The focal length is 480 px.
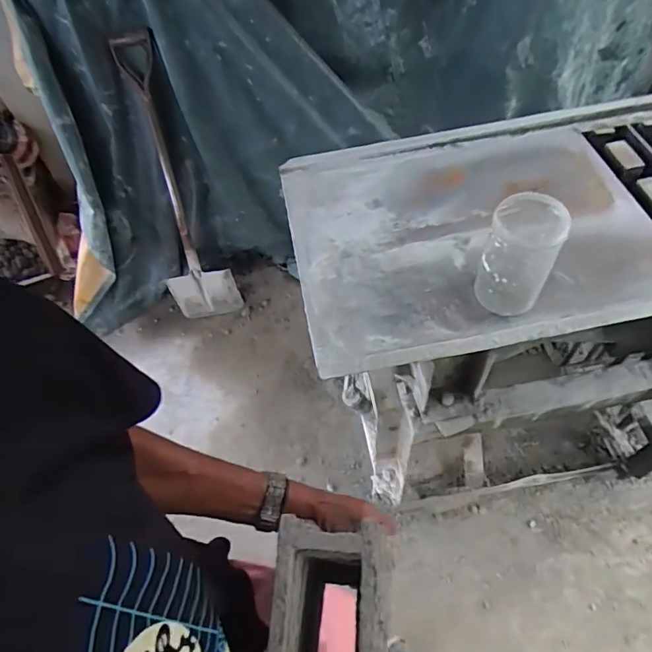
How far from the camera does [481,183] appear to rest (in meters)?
0.953

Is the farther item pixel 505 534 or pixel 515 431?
pixel 515 431

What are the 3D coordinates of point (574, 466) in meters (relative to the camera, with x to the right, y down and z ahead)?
(0.745, 0.422, 1.437)

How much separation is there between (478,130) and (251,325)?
111.5 centimetres

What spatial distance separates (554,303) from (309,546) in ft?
1.811

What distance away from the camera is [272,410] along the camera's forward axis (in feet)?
5.476

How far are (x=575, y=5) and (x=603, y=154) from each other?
2.519ft

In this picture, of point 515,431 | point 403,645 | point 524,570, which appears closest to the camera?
point 403,645

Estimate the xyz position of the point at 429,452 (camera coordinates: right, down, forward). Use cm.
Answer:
(32.2, 39.4, 149.4)

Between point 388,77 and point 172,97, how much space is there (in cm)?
72.2

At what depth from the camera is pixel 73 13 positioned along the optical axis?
139.7 cm

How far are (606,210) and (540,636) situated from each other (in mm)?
1020

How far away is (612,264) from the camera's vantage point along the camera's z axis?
0.787 m

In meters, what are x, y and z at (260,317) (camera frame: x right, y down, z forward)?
(-0.250, -0.032, 1.845)

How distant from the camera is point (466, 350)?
2.294 feet

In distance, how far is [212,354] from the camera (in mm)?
1791

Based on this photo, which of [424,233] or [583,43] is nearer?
[424,233]

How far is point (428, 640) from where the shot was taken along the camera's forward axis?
121.3 cm

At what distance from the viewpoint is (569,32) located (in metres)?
1.470

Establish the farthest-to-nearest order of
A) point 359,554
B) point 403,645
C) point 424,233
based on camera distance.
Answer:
point 403,645 → point 424,233 → point 359,554

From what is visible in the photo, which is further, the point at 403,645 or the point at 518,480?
the point at 518,480

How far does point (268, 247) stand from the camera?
6.276ft

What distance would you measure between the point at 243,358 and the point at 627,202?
1286mm
